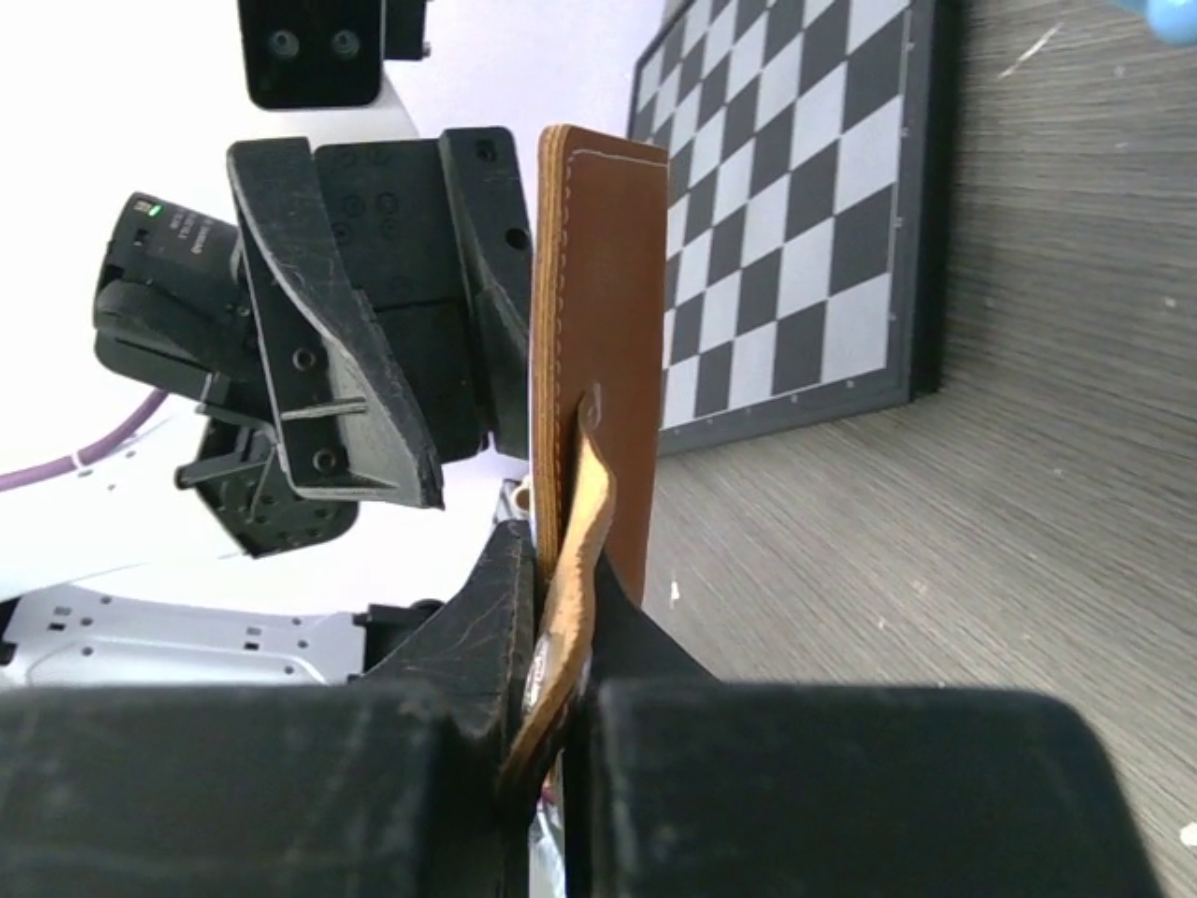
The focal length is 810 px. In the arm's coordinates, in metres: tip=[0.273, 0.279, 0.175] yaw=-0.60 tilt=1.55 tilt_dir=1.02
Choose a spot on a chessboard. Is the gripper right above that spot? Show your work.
Chessboard: at (793, 94)
Spot straight below the gripper: (1163, 664)
Offset right in the image: about -0.028 m
Offset up in the image: about 0.281 m
Image right, in the arm's axes = (cos(yaw), sin(yaw)) = (cos(-0.60), sin(-0.60)) = (0.825, -0.565)
Image up, in the arm's axes = (-sin(yaw), cos(yaw)) = (0.565, 0.825)
Move = offset right * image right + offset up * image up = -0.028 * (0.825, -0.565) + 0.281 * (0.565, 0.825) = (0.136, 0.248) m
Target = tip + move = (0.273, 0.279) + (0.136, 0.248) = (0.409, 0.527) m
Distance to move = sqrt(0.136^2 + 0.248^2) = 0.283 m
Lined up (within 0.02 m)? 0.283 >= 0.02, so no
